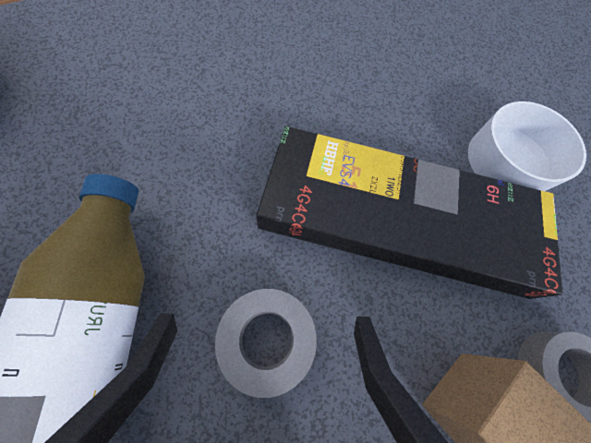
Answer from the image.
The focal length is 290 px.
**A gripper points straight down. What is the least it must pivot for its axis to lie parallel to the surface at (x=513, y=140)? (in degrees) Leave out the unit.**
90

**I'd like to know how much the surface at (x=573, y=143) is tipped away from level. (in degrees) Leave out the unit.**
88

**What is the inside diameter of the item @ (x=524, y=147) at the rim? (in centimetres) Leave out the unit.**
7.0

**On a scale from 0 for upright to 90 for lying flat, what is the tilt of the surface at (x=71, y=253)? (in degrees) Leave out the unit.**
63

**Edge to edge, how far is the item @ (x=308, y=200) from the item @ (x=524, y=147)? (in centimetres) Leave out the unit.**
0.6

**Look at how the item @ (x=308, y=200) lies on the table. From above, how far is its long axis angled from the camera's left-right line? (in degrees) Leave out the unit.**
14

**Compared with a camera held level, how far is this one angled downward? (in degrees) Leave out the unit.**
69

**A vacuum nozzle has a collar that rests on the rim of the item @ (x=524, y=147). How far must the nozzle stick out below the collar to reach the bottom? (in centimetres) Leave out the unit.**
2.7

